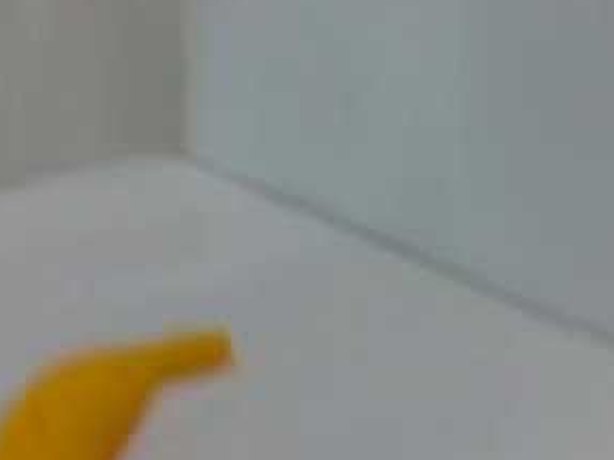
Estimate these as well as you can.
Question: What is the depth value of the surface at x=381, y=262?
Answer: ~26.6 inches

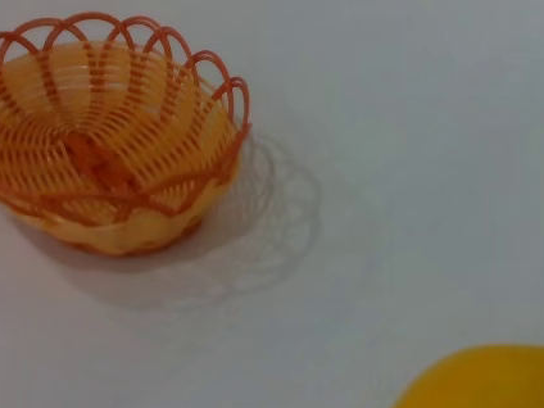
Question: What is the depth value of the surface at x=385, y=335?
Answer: ~10.4 inches

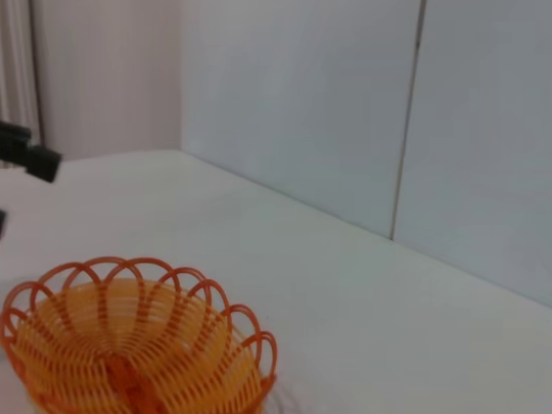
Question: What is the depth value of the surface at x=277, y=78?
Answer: ~26.1 inches

